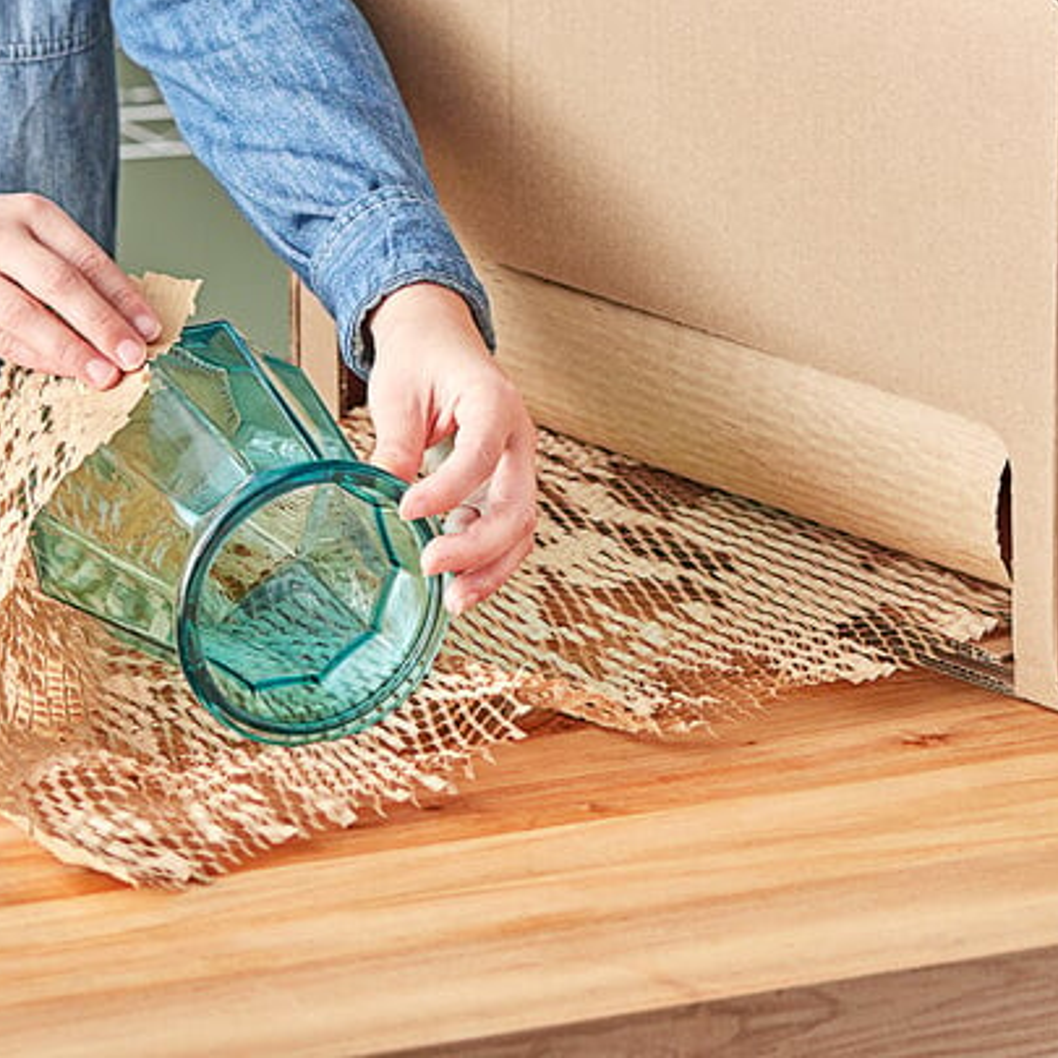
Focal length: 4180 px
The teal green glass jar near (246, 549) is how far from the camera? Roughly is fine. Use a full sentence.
The teal green glass jar near (246, 549) lies at roughly 181 centimeters from the camera.
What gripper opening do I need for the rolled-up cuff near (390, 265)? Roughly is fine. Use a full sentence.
The span of the rolled-up cuff near (390, 265) from edge to edge is 10 centimeters.
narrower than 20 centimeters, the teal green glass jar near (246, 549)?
Yes
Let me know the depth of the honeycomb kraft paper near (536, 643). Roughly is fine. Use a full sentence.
Measured from the camera, the honeycomb kraft paper near (536, 643) is 191 centimeters away.
